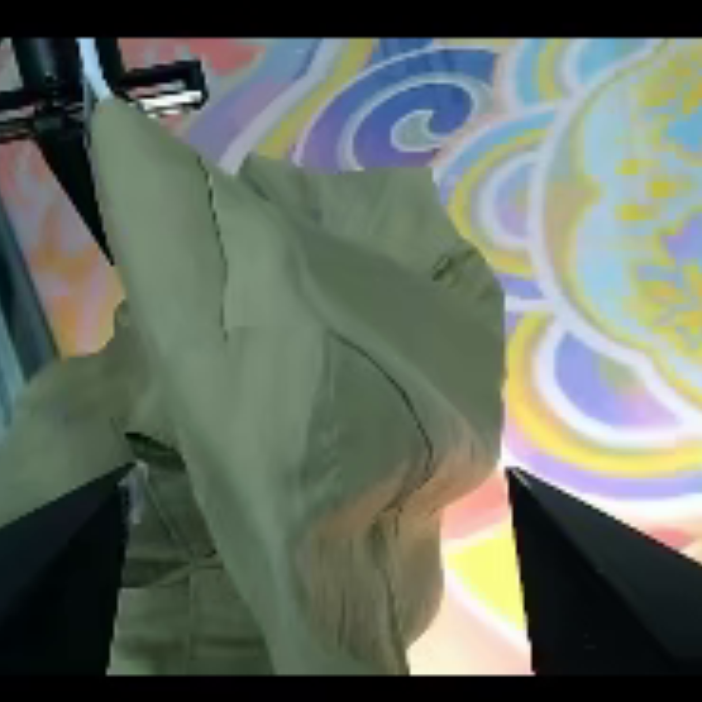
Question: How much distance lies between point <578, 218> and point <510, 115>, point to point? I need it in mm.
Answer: Approx. 125 mm.

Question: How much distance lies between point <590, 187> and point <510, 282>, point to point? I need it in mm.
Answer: Approx. 91 mm.

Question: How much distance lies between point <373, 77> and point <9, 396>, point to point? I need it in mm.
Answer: Approx. 393 mm.

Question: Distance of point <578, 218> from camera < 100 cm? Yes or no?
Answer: Yes.

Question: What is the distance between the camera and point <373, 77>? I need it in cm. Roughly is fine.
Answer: Approx. 75 cm.

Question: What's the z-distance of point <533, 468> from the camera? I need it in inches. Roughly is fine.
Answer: Approx. 19 in.

